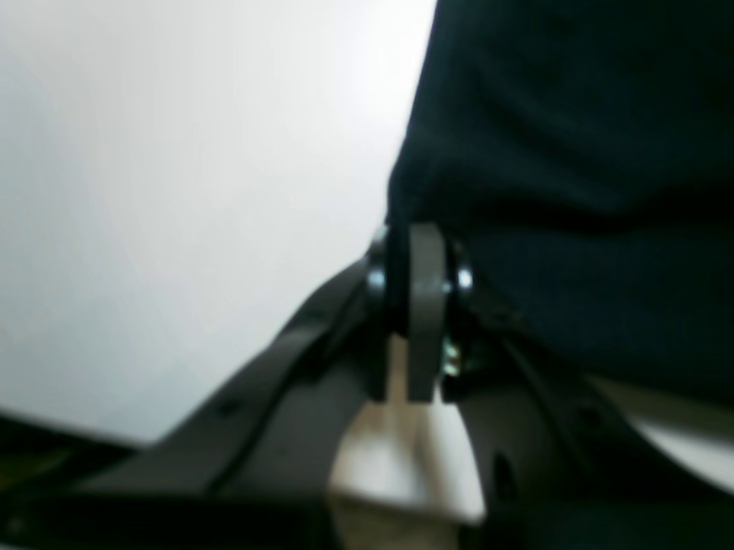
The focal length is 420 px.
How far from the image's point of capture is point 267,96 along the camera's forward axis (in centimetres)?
16.6

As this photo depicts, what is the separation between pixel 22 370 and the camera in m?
0.181

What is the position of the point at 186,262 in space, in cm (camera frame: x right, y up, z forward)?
(-7.0, 0.5, 17.1)

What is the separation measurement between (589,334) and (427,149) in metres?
0.087

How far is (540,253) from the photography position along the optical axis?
0.143 meters

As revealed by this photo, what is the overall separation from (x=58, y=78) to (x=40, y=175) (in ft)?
0.130

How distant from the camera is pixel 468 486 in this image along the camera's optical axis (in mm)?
154

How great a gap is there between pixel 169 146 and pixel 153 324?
0.071 m

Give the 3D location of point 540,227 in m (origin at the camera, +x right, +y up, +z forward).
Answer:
(0.062, 0.017, 0.143)

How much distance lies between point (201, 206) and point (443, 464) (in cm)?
13.7

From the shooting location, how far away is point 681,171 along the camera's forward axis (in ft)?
0.444

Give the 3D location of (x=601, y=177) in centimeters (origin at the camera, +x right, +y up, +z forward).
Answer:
(8.3, 3.4, 13.9)

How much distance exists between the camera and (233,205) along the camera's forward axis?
0.168m

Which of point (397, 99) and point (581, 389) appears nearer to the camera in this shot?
point (581, 389)

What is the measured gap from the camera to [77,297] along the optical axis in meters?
0.178

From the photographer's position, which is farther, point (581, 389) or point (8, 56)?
point (8, 56)

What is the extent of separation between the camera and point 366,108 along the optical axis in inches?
6.30

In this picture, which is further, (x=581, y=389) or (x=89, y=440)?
(x=89, y=440)

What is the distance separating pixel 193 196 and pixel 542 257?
0.443 feet

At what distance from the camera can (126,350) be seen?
6.88 inches
